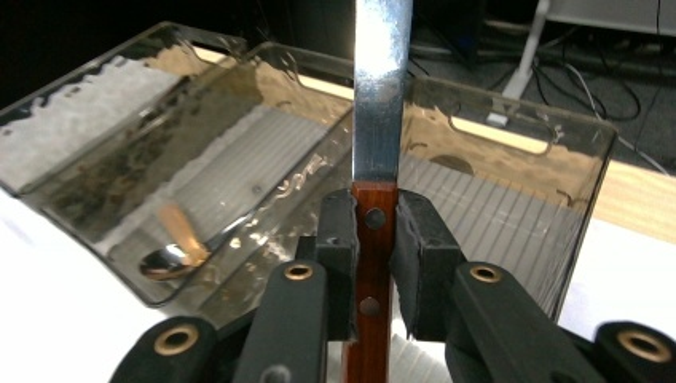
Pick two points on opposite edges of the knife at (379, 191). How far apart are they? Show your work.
Physical size: about 1.3 cm
Endpoints: (351, 190), (397, 192)
Size in pixels = sqrt((397 - 351)^2 + (192 - 190)^2) = 46 px
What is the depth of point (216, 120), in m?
0.36
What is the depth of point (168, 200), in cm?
34.5
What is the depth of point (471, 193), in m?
0.30
